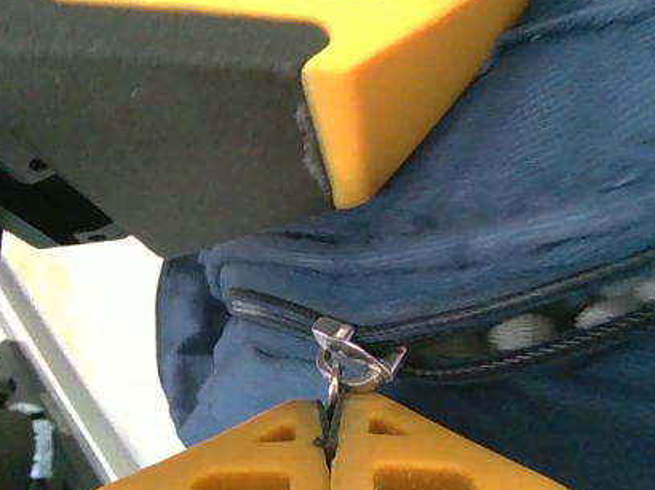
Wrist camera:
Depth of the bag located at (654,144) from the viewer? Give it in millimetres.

72

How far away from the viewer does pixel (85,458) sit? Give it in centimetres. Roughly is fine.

40

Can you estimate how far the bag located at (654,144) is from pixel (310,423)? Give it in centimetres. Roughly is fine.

5

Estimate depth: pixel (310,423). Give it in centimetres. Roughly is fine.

8

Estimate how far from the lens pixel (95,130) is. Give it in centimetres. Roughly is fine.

7

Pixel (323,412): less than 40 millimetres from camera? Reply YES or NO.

NO.

